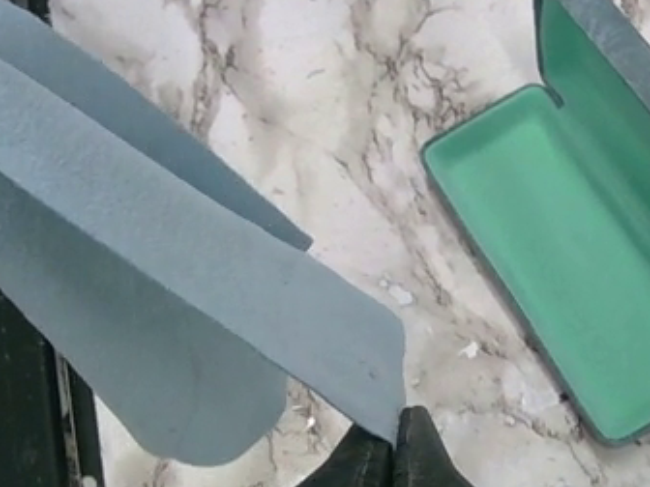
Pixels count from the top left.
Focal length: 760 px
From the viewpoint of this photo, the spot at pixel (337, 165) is 0.382 m away.
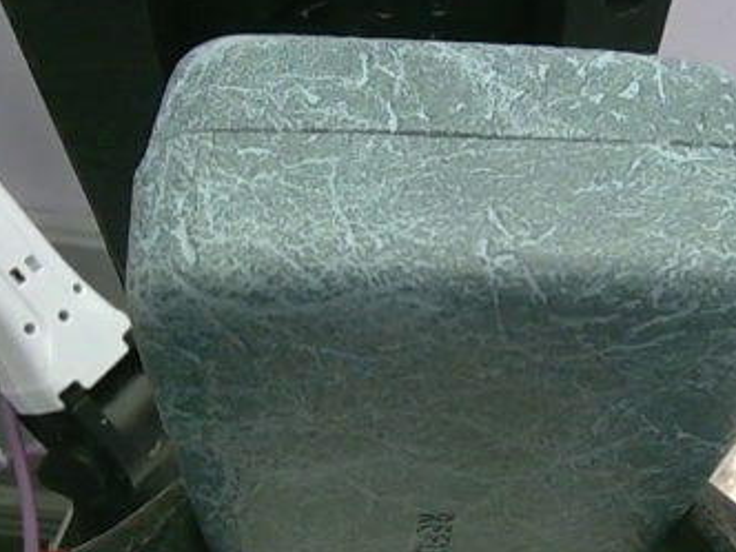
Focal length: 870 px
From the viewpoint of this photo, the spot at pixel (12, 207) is 0.471 m away.
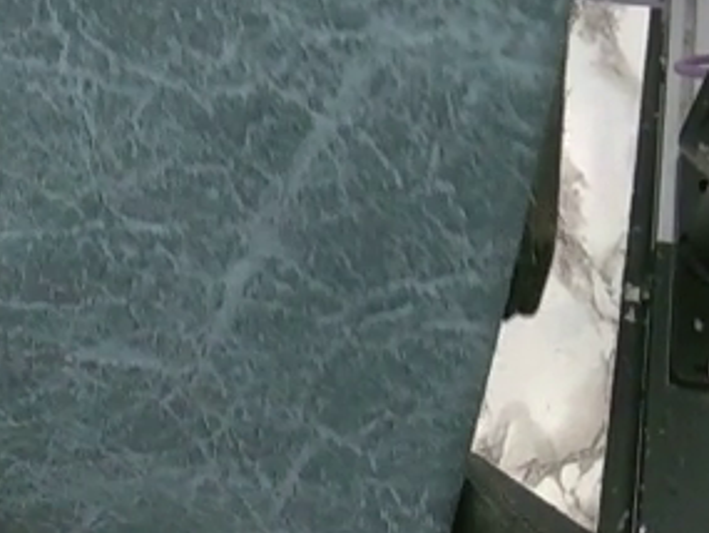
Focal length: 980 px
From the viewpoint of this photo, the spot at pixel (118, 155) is 0.098 m away.
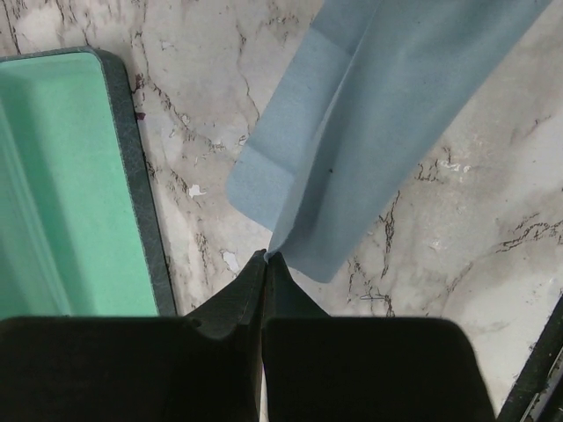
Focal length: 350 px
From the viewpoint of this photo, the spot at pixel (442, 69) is 0.130 m away.
